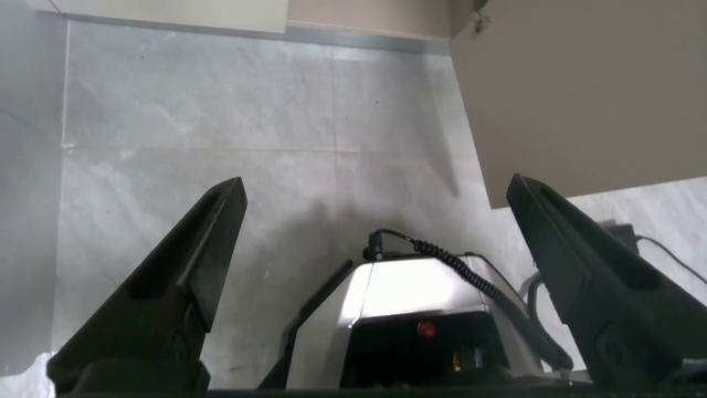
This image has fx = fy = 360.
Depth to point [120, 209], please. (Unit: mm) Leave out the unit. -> 708
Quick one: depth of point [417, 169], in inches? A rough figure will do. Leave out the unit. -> 35
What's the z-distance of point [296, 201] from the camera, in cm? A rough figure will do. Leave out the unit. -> 80
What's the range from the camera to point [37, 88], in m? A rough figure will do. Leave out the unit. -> 0.62
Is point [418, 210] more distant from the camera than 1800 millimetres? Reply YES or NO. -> NO
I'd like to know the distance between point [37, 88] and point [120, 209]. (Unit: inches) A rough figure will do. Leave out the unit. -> 10
